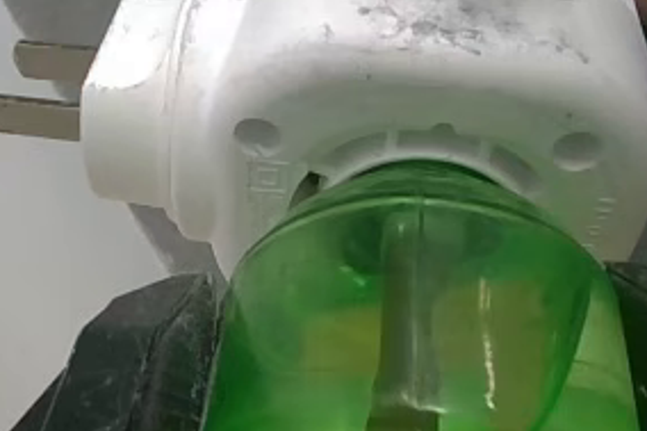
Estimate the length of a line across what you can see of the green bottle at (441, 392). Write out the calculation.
Physical size ≈ 3.7 cm
Edges: (210, 392), (629, 392)
Size in the image = 629 - 210 = 419 px
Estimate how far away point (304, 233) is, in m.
0.084
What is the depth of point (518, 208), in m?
0.085
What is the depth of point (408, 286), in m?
0.078
